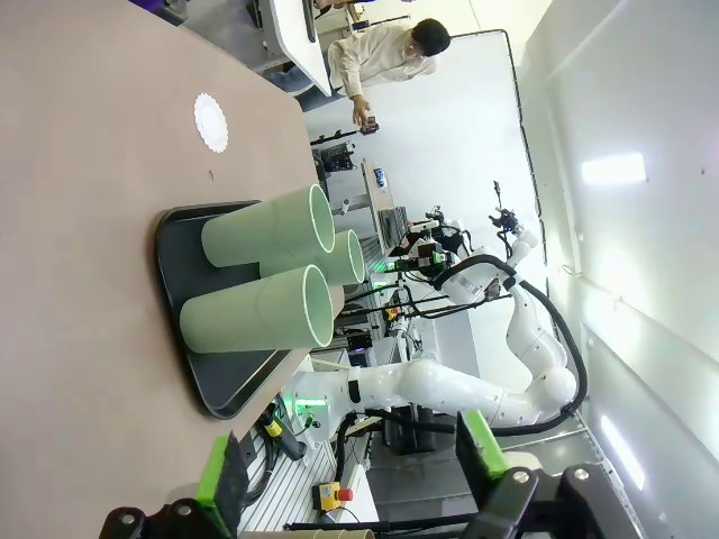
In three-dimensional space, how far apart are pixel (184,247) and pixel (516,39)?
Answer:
3919 mm
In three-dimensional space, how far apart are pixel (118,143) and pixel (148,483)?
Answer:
338 mm
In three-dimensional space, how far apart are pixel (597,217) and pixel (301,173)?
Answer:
3047 mm
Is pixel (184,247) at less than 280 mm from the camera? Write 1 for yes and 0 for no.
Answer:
0
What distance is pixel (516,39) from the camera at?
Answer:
3176 mm
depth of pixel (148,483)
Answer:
317 mm
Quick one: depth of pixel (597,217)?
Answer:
3060 mm
